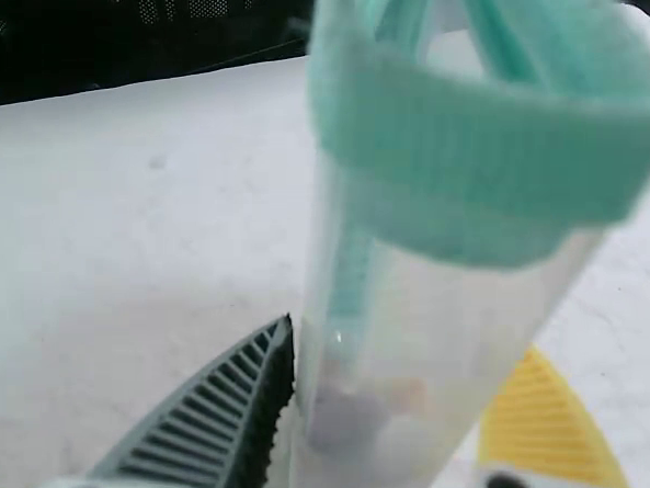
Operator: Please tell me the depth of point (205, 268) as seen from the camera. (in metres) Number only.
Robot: 0.304
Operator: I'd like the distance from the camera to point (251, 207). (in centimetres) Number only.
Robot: 34.3
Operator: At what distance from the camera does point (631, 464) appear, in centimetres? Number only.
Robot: 23.3
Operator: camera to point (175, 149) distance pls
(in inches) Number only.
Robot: 15.0
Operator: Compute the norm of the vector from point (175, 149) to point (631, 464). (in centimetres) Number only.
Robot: 34.7
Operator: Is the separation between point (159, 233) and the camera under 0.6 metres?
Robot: Yes.
